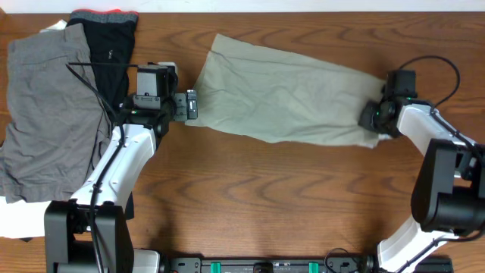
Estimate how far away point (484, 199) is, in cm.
48.0
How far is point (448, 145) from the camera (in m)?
0.484
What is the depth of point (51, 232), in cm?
42.5
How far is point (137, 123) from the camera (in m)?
0.584
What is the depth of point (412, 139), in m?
0.621
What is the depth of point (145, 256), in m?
0.627
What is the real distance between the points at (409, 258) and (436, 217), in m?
0.163
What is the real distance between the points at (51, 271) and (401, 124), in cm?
62.2
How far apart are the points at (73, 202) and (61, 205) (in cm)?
1.3
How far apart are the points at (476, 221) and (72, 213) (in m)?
0.548
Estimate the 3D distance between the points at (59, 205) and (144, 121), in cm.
20.3
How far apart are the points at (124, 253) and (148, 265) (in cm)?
20.3
